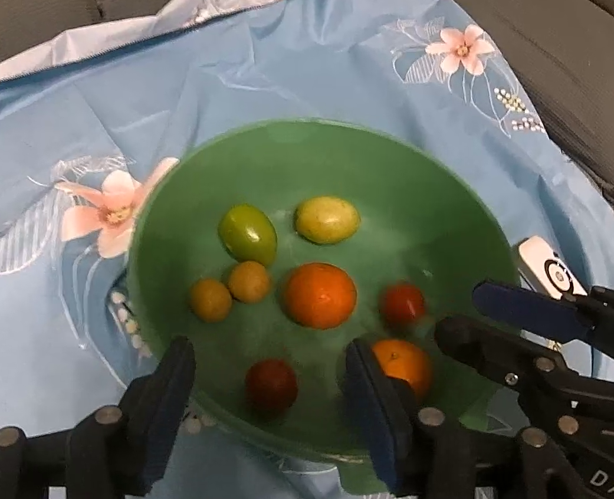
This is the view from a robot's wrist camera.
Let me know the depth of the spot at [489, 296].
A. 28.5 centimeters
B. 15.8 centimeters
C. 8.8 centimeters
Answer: B. 15.8 centimeters
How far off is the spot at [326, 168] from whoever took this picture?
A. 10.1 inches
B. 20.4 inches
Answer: A. 10.1 inches
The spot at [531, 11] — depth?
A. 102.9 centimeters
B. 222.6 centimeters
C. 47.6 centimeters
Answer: C. 47.6 centimeters
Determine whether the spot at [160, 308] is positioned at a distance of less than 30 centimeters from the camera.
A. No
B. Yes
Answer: B. Yes
